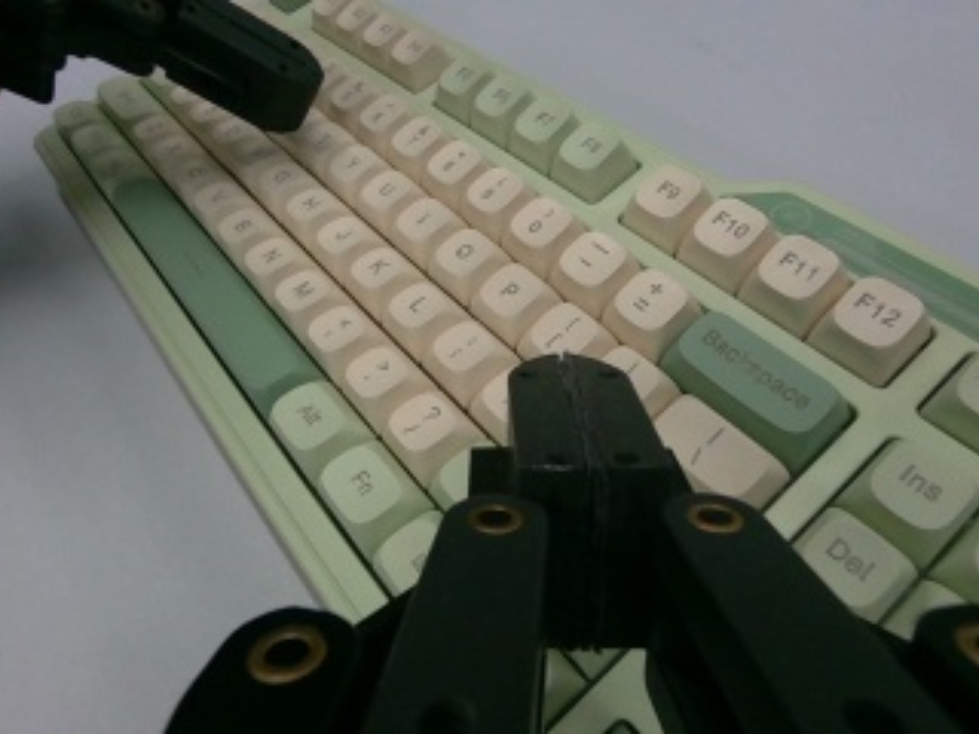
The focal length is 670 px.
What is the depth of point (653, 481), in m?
0.07
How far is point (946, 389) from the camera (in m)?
0.13
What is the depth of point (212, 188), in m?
0.21
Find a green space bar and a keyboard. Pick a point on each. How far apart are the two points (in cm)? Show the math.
Green space bar: pixel (267, 362), depth ≈ 16.5 cm
Keyboard: pixel (359, 258), depth ≈ 17.9 cm
Gap in the image plane ≈ 3.4 cm
Depth gap = 17.9 − 16.5 = 1.4 cm
Total distance = √(gap in the image plane² + depth gap²) = √(3.4² + 1.4²) = 3.7 cm
